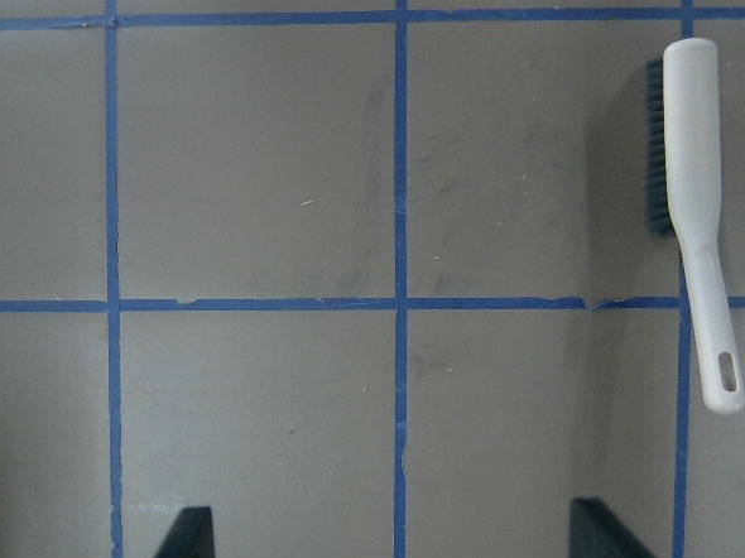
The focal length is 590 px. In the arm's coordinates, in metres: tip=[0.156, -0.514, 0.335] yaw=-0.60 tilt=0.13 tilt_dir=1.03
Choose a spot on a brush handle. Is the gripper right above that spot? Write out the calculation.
Brush handle: pixel (690, 59)
Where the gripper would land: (365, 382)
Error right in the image ≈ 0.244 m
Error up in the image ≈ 0.240 m
Image right, in the arm's axes = (cos(yaw), sin(yaw)) = (cos(-0.60), sin(-0.60)) = (0.825, -0.565)
Image up, in the arm's axes = (-sin(yaw), cos(yaw)) = (0.565, 0.825)
Move = error right · image right + error up · image up = 0.244 · (0.825, -0.565) + 0.240 · (0.565, 0.825) = (0.337, 0.060) m
Target = tip + move = (0.156, -0.514) + (0.337, 0.060) = (0.493, -0.454) m
Length of the move = √(0.337² + 0.060²) = 0.342 m
Lined up (within 0.02 m)? 0.342 ≥ 0.02, so no
